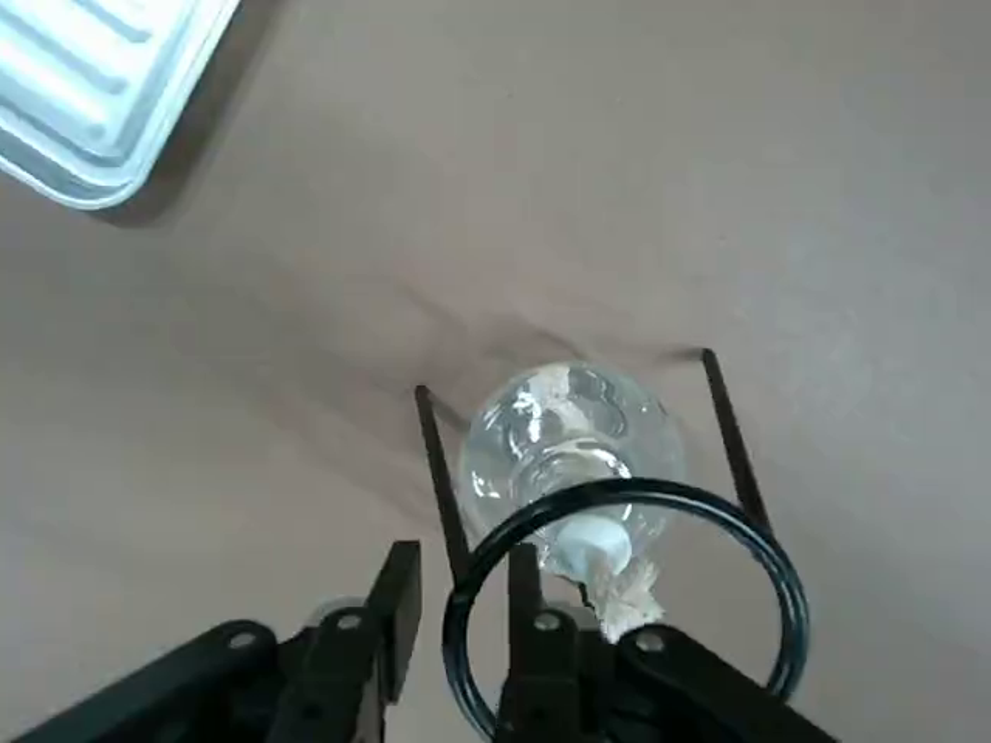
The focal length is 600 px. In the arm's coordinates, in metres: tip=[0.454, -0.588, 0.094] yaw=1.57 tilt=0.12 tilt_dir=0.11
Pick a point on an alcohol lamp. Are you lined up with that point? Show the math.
Alcohol lamp: at (573, 440)
Going straight down, the gripper lands at: (466, 574)
Offset right in the picture: about 0.036 m
Offset up in the picture: about 0.010 m
Picture right, in the arm's axes = (cos(yaw), sin(yaw)) = (cos(1.57), sin(1.57)) = (0.001, 1.000)
Picture up, in the arm's axes = (-sin(yaw), cos(yaw)) = (-1.000, 0.001)
Move = offset right * picture right + offset up * picture up = 0.036 * (0.001, 1.000) + 0.010 * (-1.000, 0.001) = (-0.010, 0.036) m
Target = tip + move = (0.454, -0.588) + (-0.010, 0.036) = (0.444, -0.552) m
Distance to move = sqrt((-0.010)^2 + 0.036^2) = 0.037 m
Lined up (within 0.02 m)? 0.037 >= 0.02, so no
